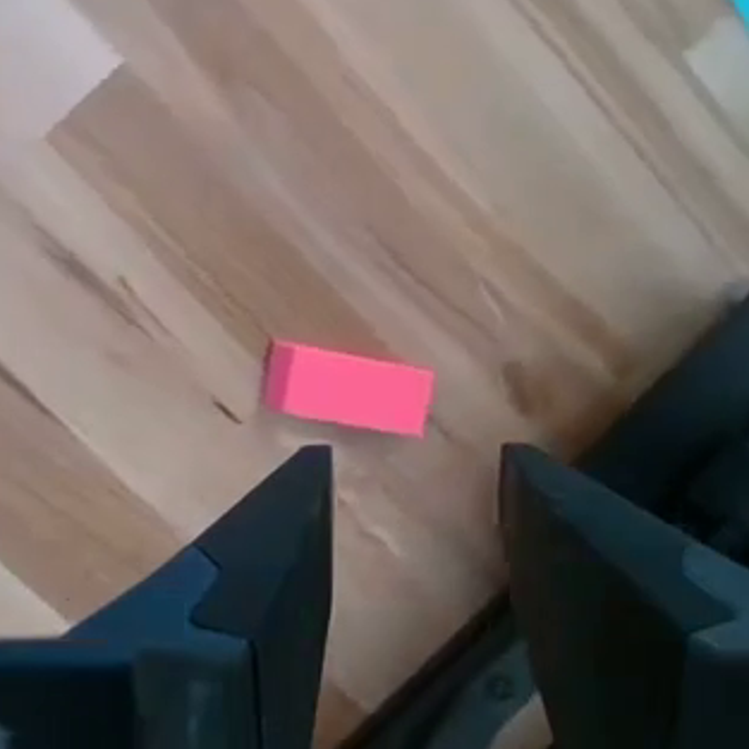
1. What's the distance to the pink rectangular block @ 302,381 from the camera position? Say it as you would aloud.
nine inches
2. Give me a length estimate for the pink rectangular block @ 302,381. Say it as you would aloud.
two inches
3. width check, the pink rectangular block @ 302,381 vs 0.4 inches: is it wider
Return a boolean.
true
